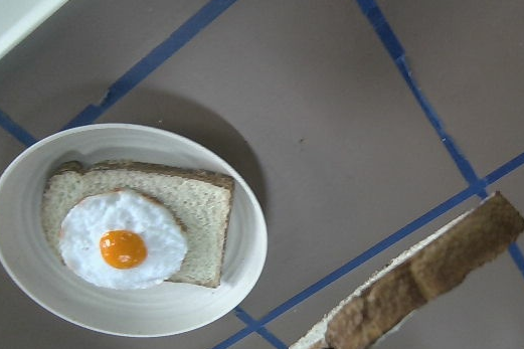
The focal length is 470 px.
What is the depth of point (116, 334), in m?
0.401
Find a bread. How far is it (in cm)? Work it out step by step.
Position in the image: (434, 265)
Edge pixels: (371, 277), (404, 319)
Size in pixels = √((404 − 371)² + (319 − 277)²) = 53 px
Real size ≈ 1.7 cm
Distance = focal length × real size / size in pixels = 470 × 1.7 / 53 = 15.1 cm
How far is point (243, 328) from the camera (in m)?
0.455
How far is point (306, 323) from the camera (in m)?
0.463
